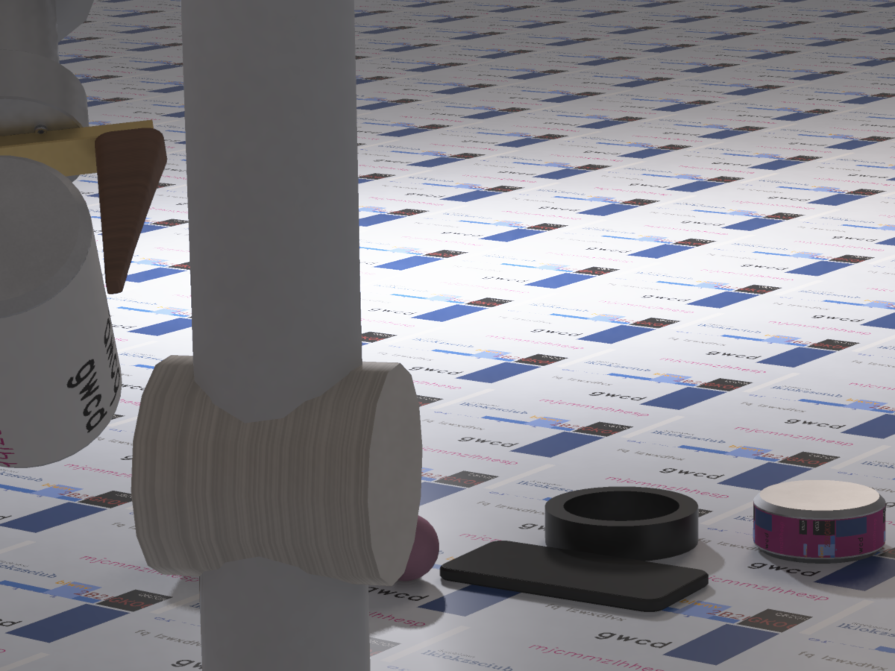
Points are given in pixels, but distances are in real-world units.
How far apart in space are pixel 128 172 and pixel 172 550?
36.4 cm

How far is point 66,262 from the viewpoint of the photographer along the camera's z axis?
1.146 metres

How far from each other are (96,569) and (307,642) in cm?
50.4

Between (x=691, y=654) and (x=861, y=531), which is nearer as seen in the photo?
(x=691, y=654)

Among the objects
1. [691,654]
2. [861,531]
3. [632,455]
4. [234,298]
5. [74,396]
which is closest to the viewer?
[74,396]

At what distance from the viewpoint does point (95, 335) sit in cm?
118.8

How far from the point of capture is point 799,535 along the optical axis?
2.009 m

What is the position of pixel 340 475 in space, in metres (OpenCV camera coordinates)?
(-0.051, 0.067, 1.510)

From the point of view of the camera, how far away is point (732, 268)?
9.858ft

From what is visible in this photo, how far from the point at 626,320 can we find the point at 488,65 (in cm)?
184.3

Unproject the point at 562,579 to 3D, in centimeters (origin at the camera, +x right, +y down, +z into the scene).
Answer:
(7.1, 15.1, 195.9)

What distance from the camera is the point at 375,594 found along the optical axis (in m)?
1.963

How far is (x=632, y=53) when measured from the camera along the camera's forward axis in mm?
4685

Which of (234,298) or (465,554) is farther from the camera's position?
(465,554)

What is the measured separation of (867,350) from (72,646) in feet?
3.190

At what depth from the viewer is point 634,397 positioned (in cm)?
248.1

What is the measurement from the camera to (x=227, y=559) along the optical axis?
1546mm
